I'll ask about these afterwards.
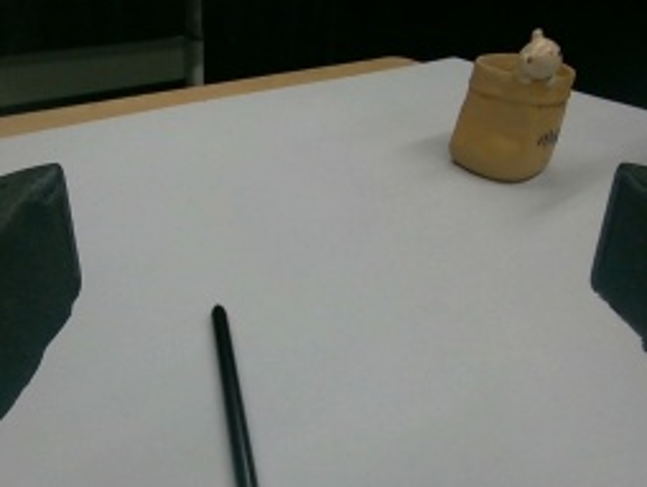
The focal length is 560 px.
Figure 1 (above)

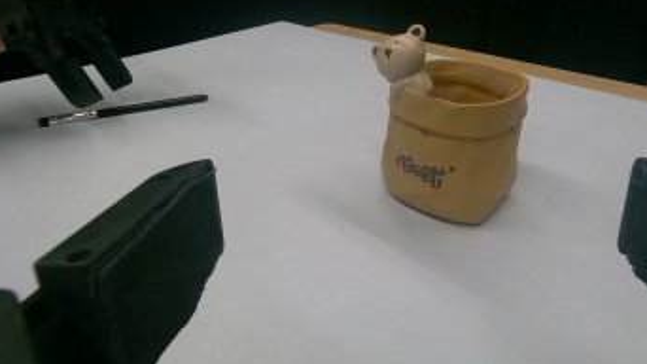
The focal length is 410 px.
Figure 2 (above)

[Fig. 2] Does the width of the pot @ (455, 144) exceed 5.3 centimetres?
yes

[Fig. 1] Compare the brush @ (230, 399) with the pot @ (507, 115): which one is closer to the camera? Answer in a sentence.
From the camera's viewpoint, the closer of the brush @ (230, 399) and the pot @ (507, 115) is the brush.

